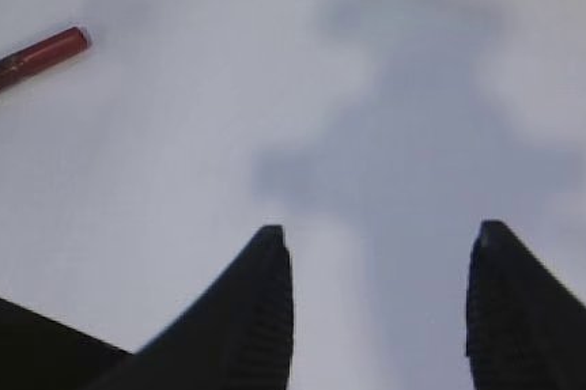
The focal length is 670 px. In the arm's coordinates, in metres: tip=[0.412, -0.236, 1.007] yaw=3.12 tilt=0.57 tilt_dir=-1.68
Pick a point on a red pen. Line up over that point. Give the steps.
Red pen: pixel (26, 63)
Spot straight below the gripper: (345, 215)
Offset right in the picture ≈ -0.162 m
Offset up in the picture ≈ 0.079 m
Picture right, in the arm's axes = (cos(yaw), sin(yaw)) = (cos(3.12), sin(3.12)) = (-1.000, 0.022)
Picture up, in the arm's axes = (-sin(yaw), cos(yaw)) = (-0.022, -1.000)
Move = offset right * picture right + offset up * picture up = -0.162 * (-1.000, 0.022) + 0.079 * (-0.022, -1.000) = (0.160, -0.083) m
Target = tip + move = (0.412, -0.236) + (0.160, -0.083) = (0.572, -0.319) m
Length of the move = sqrt(0.160^2 + (-0.083)^2) = 0.180 m
Already lined up (within 0.02 m)? 0.180 >= 0.02, so no
